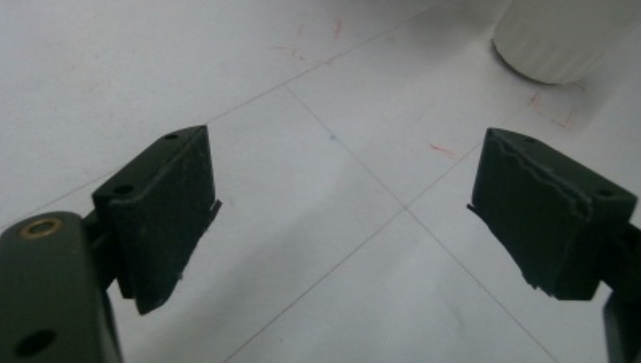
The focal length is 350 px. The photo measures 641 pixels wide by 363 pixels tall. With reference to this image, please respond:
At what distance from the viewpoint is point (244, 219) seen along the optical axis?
0.15m

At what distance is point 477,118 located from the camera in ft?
0.65

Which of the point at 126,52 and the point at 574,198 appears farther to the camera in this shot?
the point at 126,52

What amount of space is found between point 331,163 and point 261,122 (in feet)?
0.14

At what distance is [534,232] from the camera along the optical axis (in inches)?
3.11

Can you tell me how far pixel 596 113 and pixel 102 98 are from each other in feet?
0.91

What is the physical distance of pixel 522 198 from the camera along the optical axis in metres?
0.08

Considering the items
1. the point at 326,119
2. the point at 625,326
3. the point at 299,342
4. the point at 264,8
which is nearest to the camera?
the point at 625,326

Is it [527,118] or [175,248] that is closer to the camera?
[175,248]

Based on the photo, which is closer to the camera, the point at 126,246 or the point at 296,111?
the point at 126,246

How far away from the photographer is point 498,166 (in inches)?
3.56

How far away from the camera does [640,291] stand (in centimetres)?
6.0

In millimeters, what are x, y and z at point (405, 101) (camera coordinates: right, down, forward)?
(48, -45, 195)

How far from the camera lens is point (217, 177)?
15.7 centimetres

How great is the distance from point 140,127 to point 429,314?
0.502 ft

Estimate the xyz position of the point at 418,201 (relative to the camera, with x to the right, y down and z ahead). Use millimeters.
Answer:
(46, 9, 165)

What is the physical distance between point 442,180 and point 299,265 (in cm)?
8.3

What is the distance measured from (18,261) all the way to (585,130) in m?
0.25

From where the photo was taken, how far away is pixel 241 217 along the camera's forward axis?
149 mm

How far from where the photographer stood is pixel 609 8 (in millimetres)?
165

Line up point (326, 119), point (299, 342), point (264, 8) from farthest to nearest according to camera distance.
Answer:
1. point (264, 8)
2. point (326, 119)
3. point (299, 342)

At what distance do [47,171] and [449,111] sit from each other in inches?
7.80

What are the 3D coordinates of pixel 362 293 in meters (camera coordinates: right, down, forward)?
(0.017, 0.045, 0.140)
